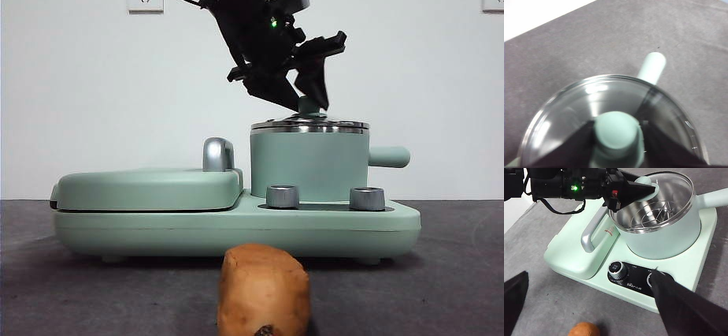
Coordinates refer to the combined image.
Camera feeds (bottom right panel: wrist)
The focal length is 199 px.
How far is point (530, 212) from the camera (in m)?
0.948
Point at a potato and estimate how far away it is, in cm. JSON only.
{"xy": [584, 330], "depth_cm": 36.9}
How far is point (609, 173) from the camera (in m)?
0.330
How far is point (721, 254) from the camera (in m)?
0.385
